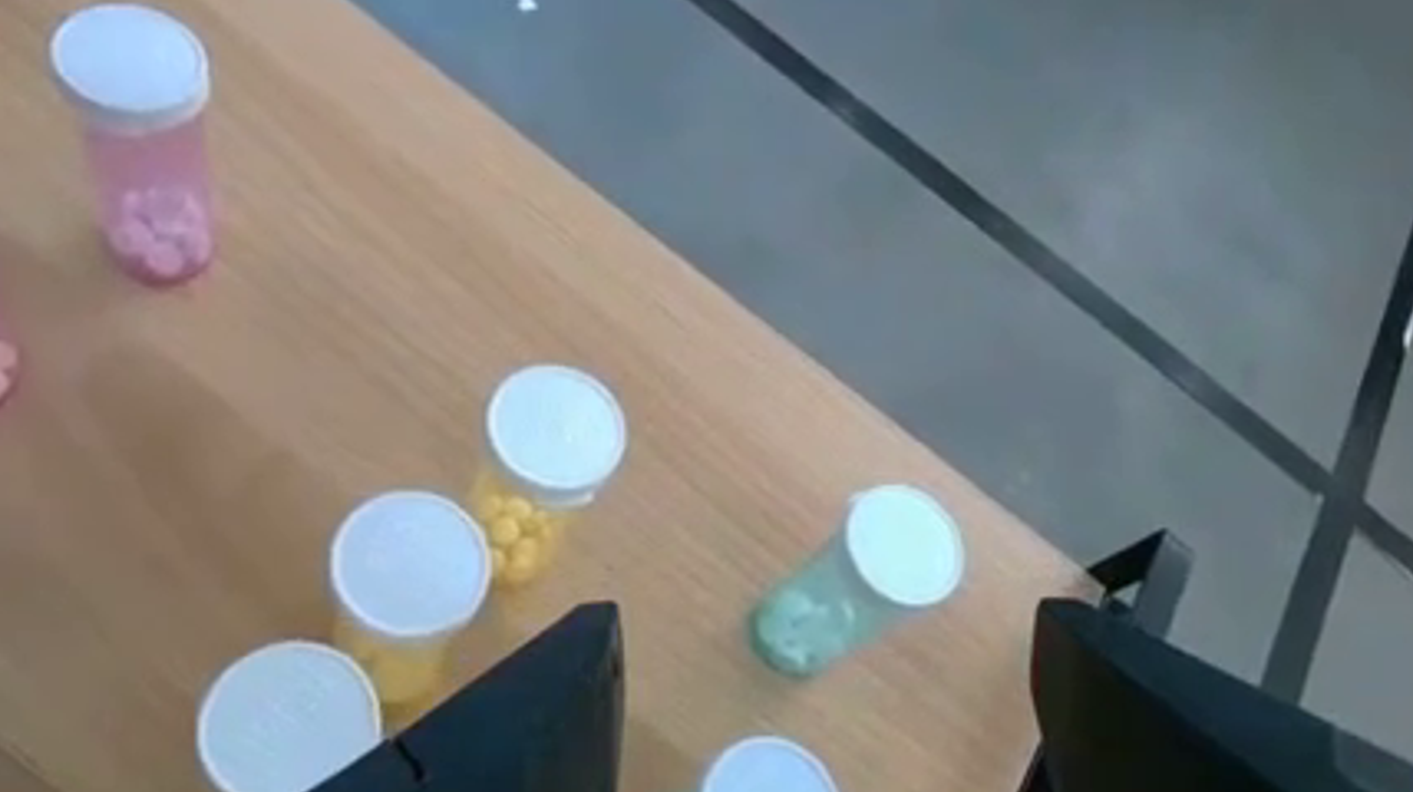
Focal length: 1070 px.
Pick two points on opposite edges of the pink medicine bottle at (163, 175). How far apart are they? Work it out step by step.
Physical size: about 6.3 cm
Endpoints: (112, 4), (194, 275)
Size in pixels = sqrt((194 - 112)^2 + (275 - 4)^2) = 283 px
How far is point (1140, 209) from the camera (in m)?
2.051
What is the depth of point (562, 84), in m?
1.671
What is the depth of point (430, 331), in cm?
27.2
